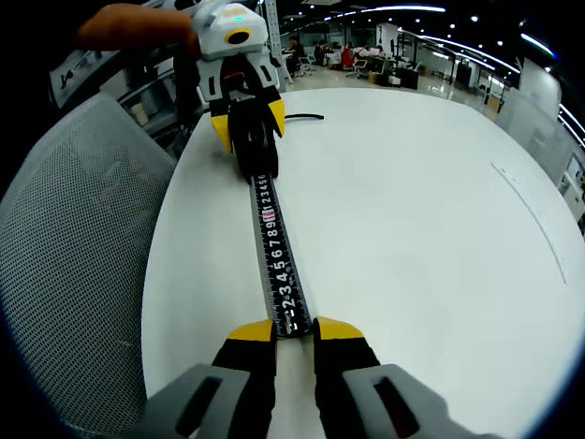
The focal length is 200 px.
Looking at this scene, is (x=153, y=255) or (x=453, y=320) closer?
(x=453, y=320)

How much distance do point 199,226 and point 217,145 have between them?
182 mm

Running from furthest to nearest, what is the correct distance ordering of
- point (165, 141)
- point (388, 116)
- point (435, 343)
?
point (165, 141), point (388, 116), point (435, 343)

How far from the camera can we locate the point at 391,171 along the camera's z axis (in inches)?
8.63

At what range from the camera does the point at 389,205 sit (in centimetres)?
18.5

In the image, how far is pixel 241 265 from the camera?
0.158 meters

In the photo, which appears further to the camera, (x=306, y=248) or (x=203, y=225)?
(x=203, y=225)

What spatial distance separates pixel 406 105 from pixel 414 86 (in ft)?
14.988

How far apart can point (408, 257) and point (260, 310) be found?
128 mm

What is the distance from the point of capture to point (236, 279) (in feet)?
0.493

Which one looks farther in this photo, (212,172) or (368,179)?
(212,172)

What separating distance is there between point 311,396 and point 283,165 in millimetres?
240

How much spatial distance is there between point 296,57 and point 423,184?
485.8 centimetres

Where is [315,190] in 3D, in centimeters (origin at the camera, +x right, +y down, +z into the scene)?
(2.5, -3.1, 20.7)

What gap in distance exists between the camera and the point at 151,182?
0.772 ft

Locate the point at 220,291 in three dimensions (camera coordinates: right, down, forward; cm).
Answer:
(-5.8, 5.7, 14.4)

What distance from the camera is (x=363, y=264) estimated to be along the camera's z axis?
148 millimetres

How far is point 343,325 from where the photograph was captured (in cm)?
9.2

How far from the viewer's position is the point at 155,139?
1.204m

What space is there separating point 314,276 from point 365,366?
0.089m

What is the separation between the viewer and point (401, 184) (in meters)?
0.203

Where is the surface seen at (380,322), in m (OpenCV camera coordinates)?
(0.062, 0.073, 0.116)

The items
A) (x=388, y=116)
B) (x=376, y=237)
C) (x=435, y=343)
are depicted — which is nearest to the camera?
(x=435, y=343)
